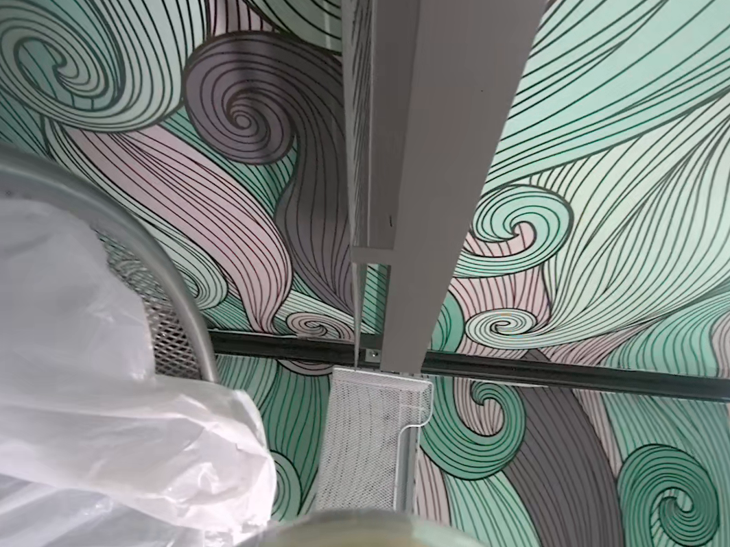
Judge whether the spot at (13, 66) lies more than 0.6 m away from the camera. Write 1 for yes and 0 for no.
0
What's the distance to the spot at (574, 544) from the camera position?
0.670 m.
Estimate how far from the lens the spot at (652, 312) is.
0.604 m.
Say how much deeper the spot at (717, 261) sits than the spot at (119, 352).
0.350 m.
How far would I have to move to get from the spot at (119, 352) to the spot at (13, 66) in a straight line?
0.343 m.
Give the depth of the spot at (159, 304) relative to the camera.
0.158 m.
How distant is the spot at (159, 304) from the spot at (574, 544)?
0.749 m.
